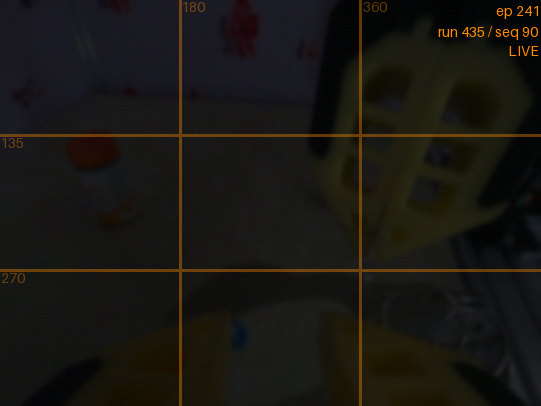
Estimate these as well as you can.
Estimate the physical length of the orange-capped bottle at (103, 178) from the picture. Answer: 11.5 cm
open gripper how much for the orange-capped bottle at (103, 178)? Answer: 4.9 cm
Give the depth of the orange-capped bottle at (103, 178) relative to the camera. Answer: 37.0 cm
